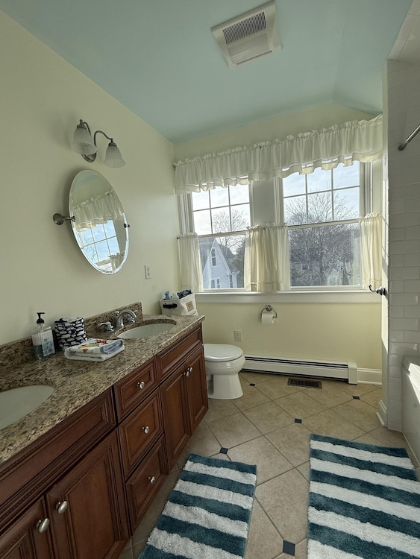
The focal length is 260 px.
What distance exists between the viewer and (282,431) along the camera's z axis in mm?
1775

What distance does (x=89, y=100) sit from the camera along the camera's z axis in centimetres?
172

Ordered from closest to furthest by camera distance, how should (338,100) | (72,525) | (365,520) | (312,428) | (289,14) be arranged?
(72,525), (365,520), (289,14), (312,428), (338,100)

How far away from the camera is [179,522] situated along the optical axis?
3.83 ft

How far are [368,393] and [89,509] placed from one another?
224 centimetres

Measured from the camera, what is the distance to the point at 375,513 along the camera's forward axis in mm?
1197

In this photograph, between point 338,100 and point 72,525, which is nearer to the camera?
point 72,525

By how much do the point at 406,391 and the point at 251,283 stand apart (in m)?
1.43

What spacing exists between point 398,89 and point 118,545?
277 centimetres

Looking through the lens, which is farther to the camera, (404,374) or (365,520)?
(404,374)

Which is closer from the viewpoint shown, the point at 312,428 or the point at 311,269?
the point at 312,428

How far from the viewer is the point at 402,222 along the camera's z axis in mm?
1652

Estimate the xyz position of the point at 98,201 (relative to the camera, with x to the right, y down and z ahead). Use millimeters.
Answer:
(-759, -523, 1718)

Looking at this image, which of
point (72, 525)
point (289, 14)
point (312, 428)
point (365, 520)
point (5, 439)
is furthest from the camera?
point (312, 428)

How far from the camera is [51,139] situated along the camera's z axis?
1441 mm

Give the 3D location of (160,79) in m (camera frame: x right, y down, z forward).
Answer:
(-0.35, -1.39, 1.81)

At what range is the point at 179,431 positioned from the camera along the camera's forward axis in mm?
1548

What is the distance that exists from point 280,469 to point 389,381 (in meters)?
0.93

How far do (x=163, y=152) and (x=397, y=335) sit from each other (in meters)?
2.52

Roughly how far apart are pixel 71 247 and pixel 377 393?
265 cm

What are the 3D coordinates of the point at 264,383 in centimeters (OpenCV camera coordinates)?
(52, 102, 247)

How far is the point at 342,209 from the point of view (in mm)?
2381

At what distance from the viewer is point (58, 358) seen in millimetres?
1194
